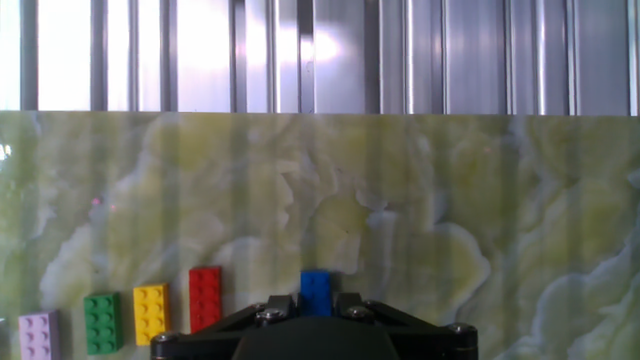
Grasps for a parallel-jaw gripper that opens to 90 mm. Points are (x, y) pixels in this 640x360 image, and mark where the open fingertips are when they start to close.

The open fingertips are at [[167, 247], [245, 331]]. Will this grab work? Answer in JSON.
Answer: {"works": true}

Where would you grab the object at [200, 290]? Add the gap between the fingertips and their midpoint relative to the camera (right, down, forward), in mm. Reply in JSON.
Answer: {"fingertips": [[192, 255], [219, 326]], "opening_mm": 43, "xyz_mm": [-67, 66, 259]}

